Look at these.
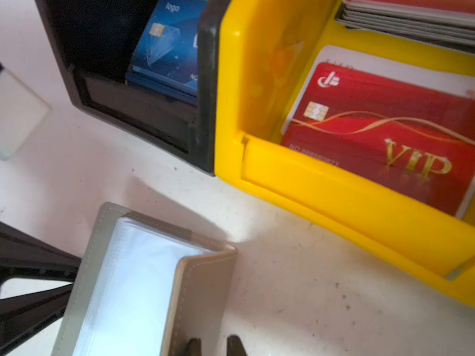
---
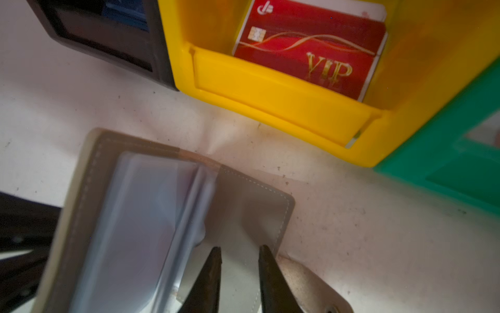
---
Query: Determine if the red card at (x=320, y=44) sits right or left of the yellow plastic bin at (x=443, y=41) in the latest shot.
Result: left
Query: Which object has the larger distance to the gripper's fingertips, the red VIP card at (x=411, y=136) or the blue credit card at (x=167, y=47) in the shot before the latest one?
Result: blue credit card
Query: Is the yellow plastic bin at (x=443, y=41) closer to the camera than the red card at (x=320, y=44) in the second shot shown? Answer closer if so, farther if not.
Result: closer
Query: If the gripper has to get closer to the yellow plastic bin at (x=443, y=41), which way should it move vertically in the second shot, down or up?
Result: up
